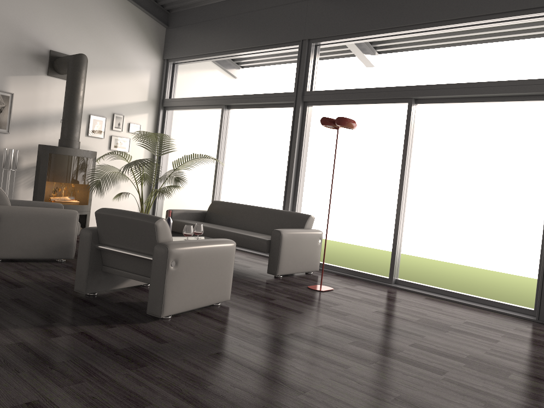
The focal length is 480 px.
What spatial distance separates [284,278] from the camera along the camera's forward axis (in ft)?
17.9

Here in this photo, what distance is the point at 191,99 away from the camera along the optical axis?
820 centimetres

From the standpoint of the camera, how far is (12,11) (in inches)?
266

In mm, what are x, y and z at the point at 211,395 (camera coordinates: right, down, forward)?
(-290, 911, 2348)

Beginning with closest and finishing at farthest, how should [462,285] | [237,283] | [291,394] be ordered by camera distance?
1. [291,394]
2. [237,283]
3. [462,285]

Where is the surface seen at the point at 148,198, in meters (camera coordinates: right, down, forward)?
(-1.91, -0.08, 7.50)

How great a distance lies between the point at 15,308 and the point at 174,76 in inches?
245

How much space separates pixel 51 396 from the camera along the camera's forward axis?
7.09ft

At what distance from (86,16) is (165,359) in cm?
658

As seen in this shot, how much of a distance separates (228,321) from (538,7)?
14.0 feet

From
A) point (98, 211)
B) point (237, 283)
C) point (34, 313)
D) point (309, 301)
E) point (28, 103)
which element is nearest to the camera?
point (34, 313)

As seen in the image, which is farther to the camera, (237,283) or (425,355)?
(237,283)

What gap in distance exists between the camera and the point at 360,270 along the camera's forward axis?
6625mm

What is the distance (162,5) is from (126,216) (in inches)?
243

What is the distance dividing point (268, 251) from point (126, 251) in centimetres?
212

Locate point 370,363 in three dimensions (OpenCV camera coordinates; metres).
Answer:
(0.61, 0.98, 3.01)

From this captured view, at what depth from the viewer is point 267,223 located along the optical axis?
631cm

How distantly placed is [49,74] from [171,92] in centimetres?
217

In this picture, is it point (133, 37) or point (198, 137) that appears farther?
point (198, 137)

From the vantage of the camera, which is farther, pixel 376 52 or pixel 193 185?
pixel 193 185

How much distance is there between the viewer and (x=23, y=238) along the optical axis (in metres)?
4.78

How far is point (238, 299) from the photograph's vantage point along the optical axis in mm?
4272

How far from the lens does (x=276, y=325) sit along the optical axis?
361cm
